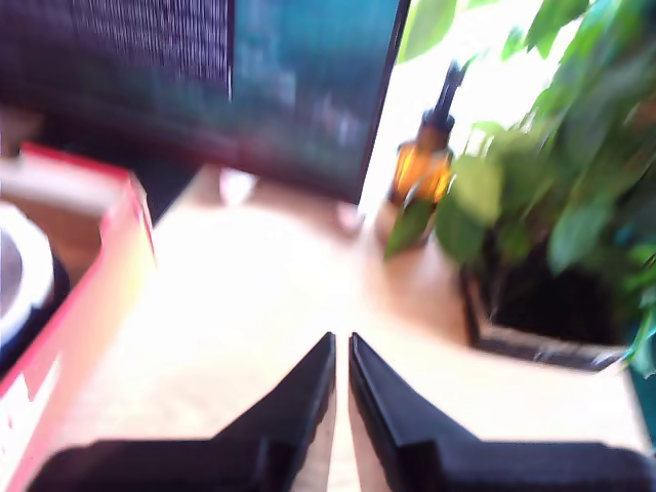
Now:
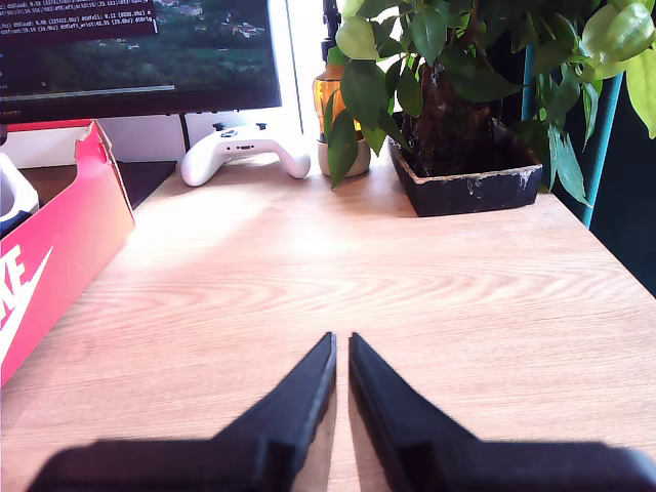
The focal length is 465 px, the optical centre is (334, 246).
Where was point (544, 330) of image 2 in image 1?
out of view
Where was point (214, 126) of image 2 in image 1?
hidden
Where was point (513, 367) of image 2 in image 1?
out of view
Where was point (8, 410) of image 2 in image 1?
out of view
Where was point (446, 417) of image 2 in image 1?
on the gripper
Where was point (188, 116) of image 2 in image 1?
hidden
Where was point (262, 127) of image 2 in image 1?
hidden
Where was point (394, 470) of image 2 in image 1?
on the gripper
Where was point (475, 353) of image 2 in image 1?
out of view
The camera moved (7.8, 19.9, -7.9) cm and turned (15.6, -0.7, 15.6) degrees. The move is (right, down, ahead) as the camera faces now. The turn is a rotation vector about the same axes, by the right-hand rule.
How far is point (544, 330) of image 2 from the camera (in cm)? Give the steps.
Match in image 1: out of view, so can't triangulate
Depth by eye ≈ 31.0 cm
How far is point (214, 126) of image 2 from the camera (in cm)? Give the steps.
Match in image 1: hidden, so can't triangulate
Depth by eye ≈ 61.9 cm
